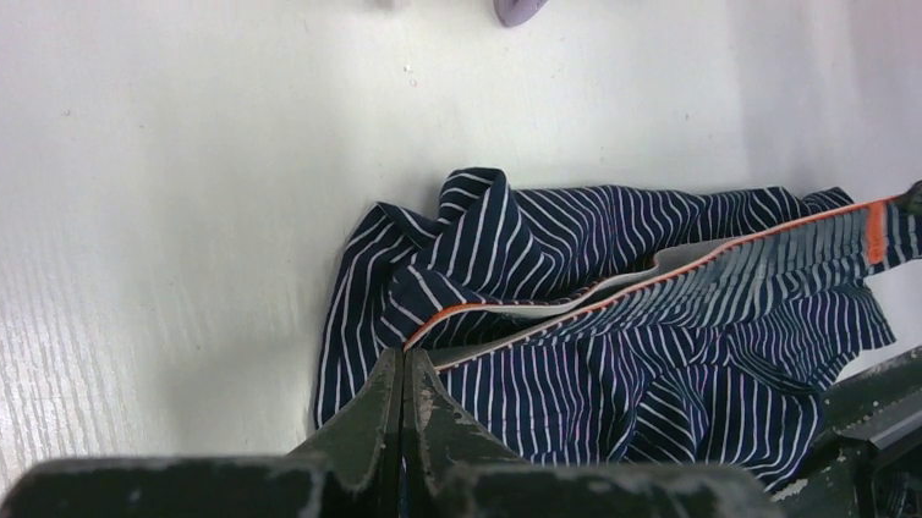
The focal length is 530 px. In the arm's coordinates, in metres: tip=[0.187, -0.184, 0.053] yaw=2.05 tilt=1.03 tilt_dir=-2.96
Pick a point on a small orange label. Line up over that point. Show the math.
Small orange label: at (877, 208)
Going straight down, the gripper lands at: (356, 356)
Gap right in the image ≈ 0.248 m
Gap up in the image ≈ 0.068 m
Image right, in the arm's axes = (cos(yaw), sin(yaw)) = (cos(2.05), sin(2.05)) = (-0.461, 0.887)
Image up, in the arm's axes = (-sin(yaw), cos(yaw)) = (-0.887, -0.461)
Move = gap right × image right + gap up × image up = 0.248 × (-0.461, 0.887) + 0.068 × (-0.887, -0.461) = (-0.175, 0.189) m
Target = tip + move = (0.187, -0.184) + (-0.175, 0.189) = (0.012, 0.005) m
Distance to move = √((-0.175)² + 0.189²) = 0.258 m
Lined up to begin with (within 0.02 m)? 0.258 ≥ 0.02, so no
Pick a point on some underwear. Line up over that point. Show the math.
Underwear: at (638, 323)
Going straight down, the gripper lands at: (356, 356)
Gap right in the image ≈ 0.135 m
Gap up in the image ≈ 0.013 m
Image right, in the arm's axes = (cos(yaw), sin(yaw)) = (cos(2.05), sin(2.05)) = (-0.461, 0.887)
Image up, in the arm's axes = (-sin(yaw), cos(yaw)) = (-0.887, -0.461)
Move = gap right × image right + gap up × image up = 0.135 × (-0.461, 0.887) + 0.013 × (-0.887, -0.461) = (-0.074, 0.114) m
Target = tip + move = (0.187, -0.184) + (-0.074, 0.114) = (0.113, -0.070) m
Distance to move = √((-0.074)² + 0.114²) = 0.136 m
Lined up to begin with (within 0.02 m)? 0.136 ≥ 0.02, so no
